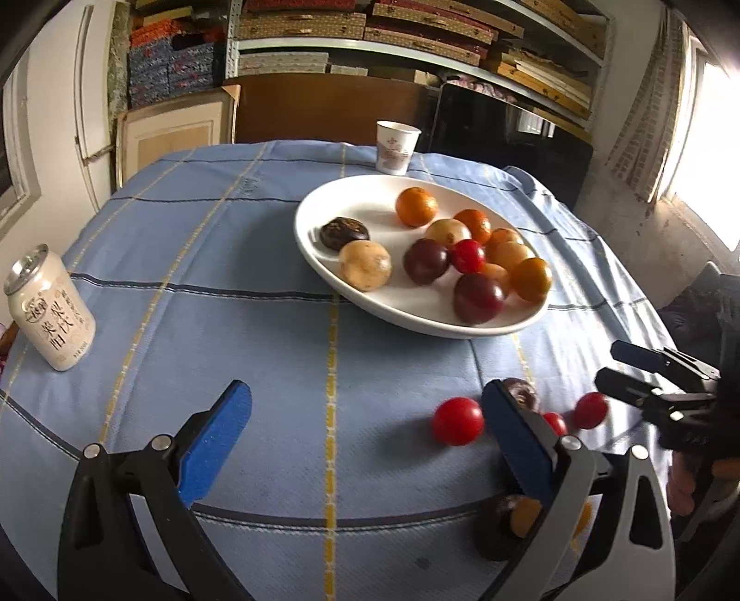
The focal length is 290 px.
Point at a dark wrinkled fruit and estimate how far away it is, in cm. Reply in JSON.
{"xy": [344, 232], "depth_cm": 24.5}
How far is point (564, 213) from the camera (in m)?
0.48
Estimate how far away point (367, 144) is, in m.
1.13
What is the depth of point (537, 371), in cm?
20.7
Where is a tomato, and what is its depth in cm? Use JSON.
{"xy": [457, 421], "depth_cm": 14.6}
